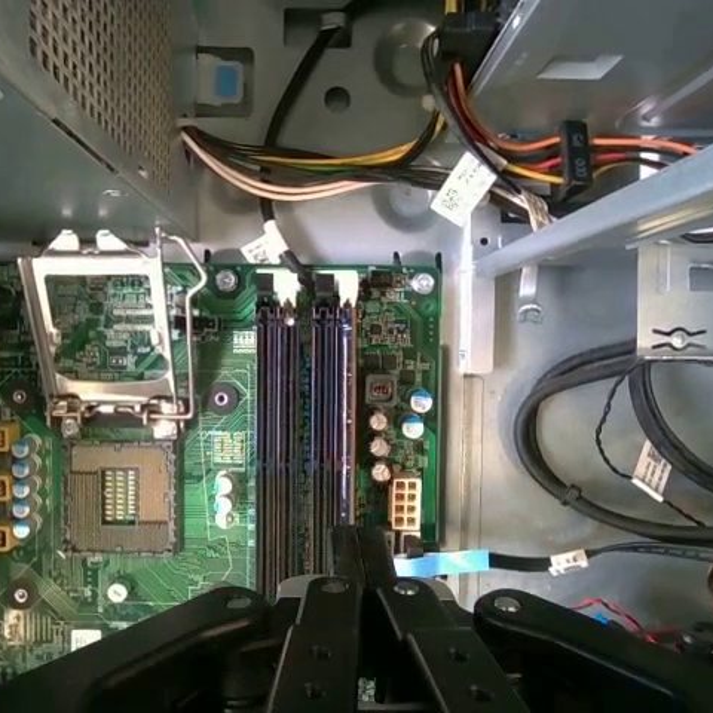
In a horizontally mirrored copy of this shot, the processor socket sits on which side of the thin brown-edged strip, right or left?
Answer:
right
If a card slides sideways across the lens and the thin brown-edged strip is still visible after the processor socket is hidden, which side did the card come from, right or left?
Answer:
left
